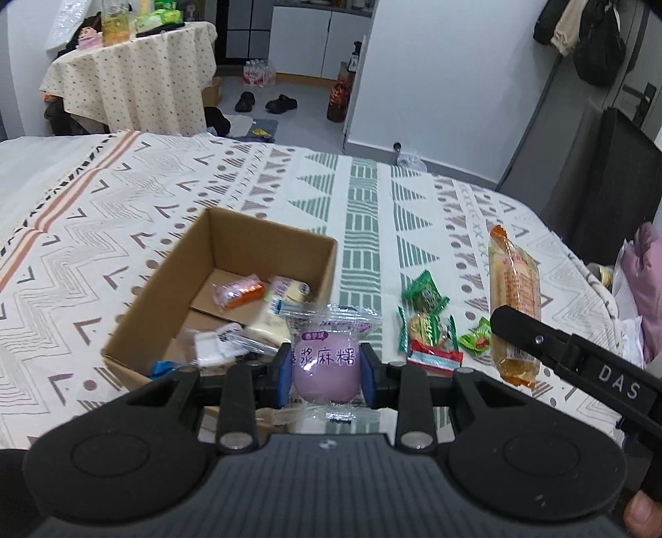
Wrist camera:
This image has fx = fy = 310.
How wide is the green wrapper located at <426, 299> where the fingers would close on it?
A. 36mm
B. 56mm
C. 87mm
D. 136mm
B
